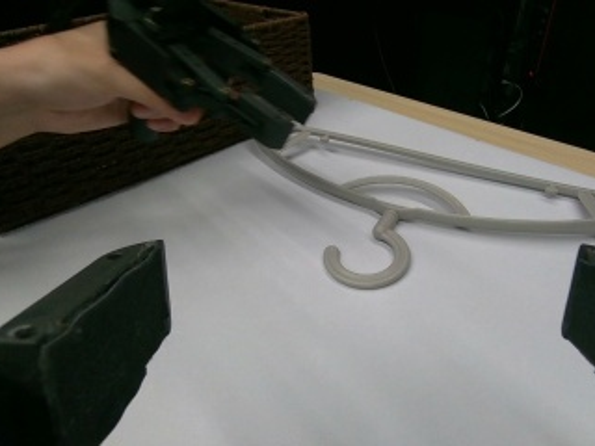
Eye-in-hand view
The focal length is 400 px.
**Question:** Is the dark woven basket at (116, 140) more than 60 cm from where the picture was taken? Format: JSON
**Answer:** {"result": false}

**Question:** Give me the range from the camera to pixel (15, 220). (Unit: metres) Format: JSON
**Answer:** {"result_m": 0.386}

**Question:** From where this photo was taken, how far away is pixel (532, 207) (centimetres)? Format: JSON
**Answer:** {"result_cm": 33.4}

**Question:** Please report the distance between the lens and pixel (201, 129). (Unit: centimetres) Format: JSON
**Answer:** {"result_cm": 44.9}

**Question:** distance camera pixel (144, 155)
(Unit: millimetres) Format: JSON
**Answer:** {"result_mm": 424}

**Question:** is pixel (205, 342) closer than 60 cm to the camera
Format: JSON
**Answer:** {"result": true}

